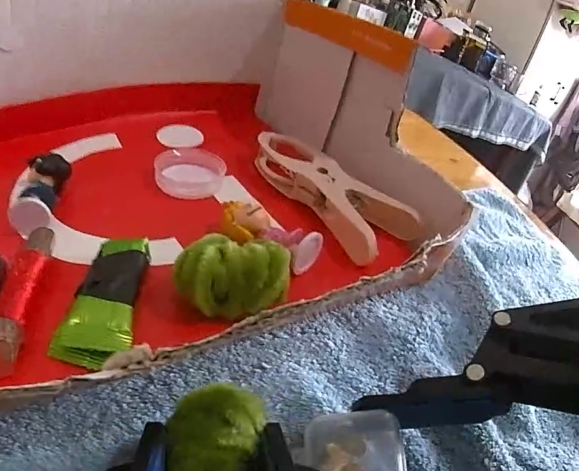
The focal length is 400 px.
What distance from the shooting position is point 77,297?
126 mm

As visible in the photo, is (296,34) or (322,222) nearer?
(322,222)

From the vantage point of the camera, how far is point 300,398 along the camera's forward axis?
0.14 m

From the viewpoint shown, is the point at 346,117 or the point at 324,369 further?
the point at 346,117

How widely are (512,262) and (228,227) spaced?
0.23 meters

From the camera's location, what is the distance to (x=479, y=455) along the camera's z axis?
0.468ft

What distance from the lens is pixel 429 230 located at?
8.57 inches

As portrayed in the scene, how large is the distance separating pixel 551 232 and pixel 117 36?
48.0cm

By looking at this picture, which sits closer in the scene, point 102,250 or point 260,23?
point 102,250

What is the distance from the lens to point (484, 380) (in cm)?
14.1

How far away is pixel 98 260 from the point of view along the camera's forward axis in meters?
0.14

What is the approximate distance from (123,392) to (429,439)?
12.4 cm

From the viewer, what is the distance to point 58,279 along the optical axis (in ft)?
0.48

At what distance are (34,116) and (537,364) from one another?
1.018ft

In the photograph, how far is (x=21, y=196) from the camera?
15.5 cm

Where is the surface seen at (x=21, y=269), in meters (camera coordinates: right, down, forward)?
(-0.098, 0.008, 0.124)

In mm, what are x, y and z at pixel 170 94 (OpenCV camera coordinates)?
(-83, -109, 278)
